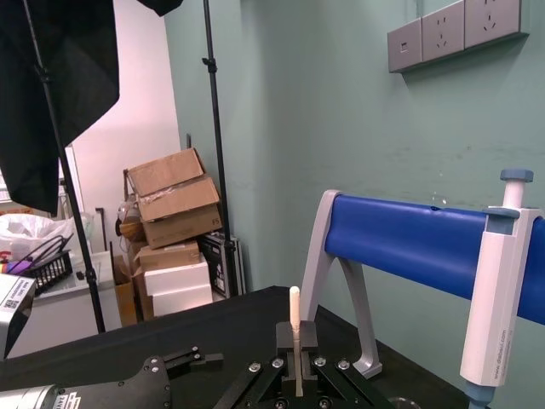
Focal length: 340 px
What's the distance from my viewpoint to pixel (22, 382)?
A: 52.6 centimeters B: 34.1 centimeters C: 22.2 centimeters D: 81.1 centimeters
A
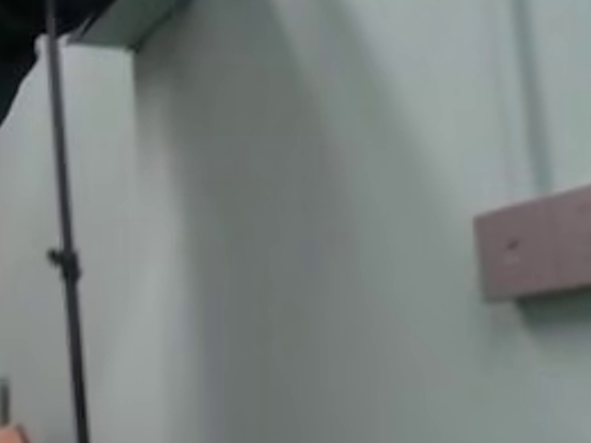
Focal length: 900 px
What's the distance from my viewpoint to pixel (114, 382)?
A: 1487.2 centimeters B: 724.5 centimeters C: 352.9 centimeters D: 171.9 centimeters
D
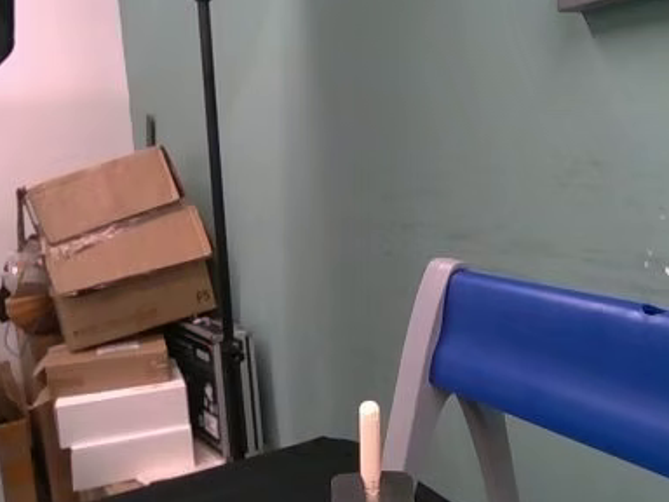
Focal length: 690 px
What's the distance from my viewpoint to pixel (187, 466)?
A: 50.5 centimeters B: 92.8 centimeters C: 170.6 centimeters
C
